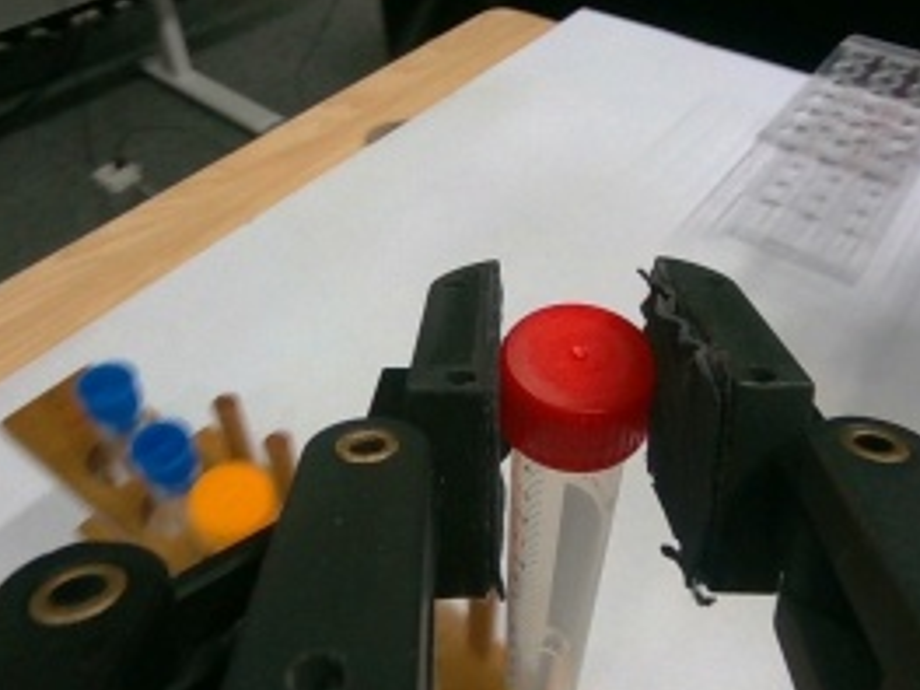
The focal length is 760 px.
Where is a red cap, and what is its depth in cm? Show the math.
Pixel: (578, 355)
Opposite edges: (577, 306), (577, 471)
Size in the image = 471 - 306 = 165 px
Real size ≈ 2.0 cm
Distance from the camera = focal length × real size / size in the image = 760 × 2.0 / 165 = 9.2 cm
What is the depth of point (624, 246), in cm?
46.2
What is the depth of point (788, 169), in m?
0.517
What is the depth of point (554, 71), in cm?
62.3
